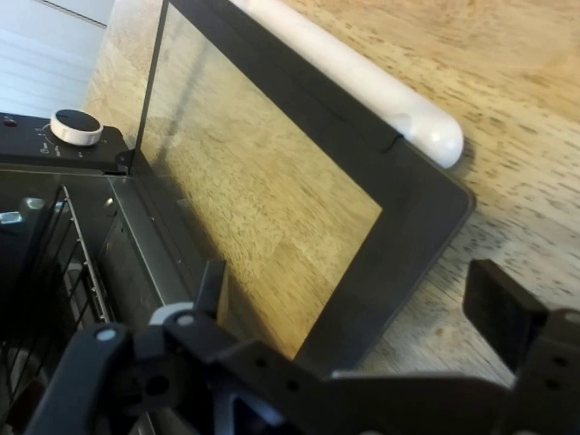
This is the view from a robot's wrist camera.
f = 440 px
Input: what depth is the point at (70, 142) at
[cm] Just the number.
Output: 37.4
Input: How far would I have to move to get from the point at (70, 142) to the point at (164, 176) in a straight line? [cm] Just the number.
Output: 8.3
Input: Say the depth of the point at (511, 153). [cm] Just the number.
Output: 19.7
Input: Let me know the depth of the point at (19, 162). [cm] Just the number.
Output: 34.0
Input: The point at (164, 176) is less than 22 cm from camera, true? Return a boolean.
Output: false
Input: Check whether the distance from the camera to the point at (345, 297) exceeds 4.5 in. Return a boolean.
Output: true
